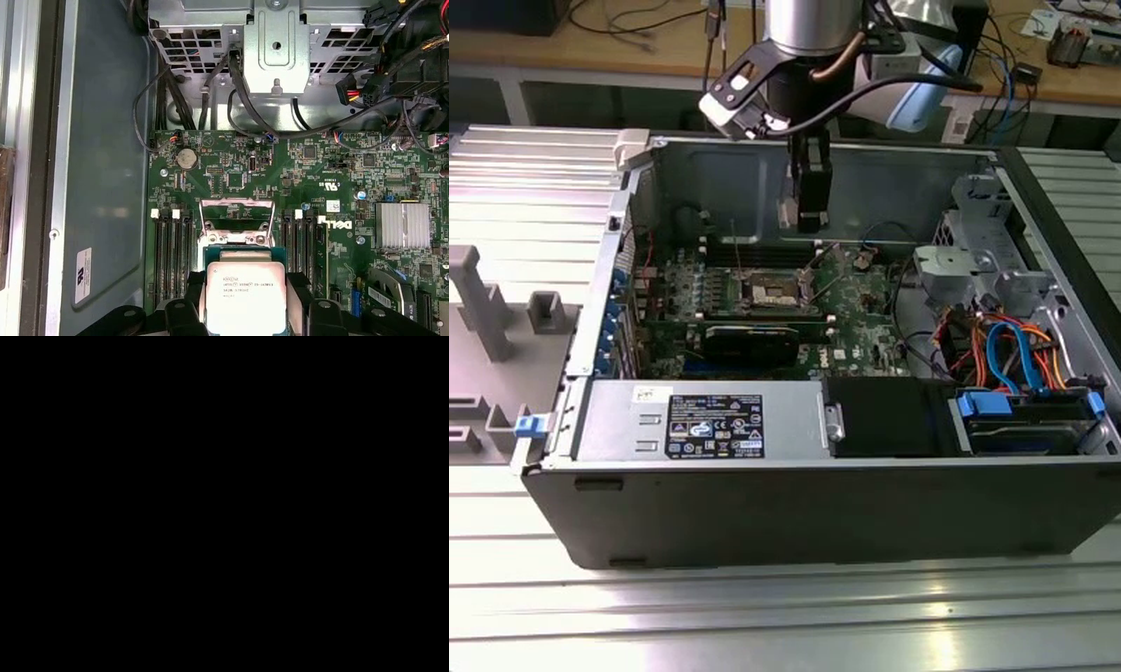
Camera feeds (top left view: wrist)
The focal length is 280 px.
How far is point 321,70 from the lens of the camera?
0.922 feet

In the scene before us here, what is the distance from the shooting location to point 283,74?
201 mm

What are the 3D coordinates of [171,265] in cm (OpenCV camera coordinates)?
(-5.2, 9.3, 27.4)

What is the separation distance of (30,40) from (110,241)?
0.926 ft

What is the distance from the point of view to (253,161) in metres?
0.268

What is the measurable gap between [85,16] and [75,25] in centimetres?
1.7

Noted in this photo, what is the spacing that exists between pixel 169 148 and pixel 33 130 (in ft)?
0.503

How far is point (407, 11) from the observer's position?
191 millimetres

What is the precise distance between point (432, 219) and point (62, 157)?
0.315 metres

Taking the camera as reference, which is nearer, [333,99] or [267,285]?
[267,285]

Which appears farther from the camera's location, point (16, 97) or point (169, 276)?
point (16, 97)

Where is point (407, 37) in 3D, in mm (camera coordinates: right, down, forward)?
(135, -99, 202)

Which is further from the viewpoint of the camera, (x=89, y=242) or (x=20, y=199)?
(x=20, y=199)

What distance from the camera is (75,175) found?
0.155 metres

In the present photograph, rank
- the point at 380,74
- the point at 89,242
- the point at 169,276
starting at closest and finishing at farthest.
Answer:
the point at 89,242, the point at 380,74, the point at 169,276

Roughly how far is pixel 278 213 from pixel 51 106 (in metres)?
0.209

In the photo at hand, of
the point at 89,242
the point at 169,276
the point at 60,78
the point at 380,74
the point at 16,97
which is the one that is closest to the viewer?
the point at 60,78

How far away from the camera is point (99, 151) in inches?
7.25

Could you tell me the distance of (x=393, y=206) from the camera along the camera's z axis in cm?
26.1

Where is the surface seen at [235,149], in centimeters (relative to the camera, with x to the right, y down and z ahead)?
(1.1, -2.2, 28.0)

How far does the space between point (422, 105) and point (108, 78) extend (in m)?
0.273

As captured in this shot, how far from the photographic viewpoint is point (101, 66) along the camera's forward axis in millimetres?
181

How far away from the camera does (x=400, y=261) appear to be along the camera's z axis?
0.873 feet
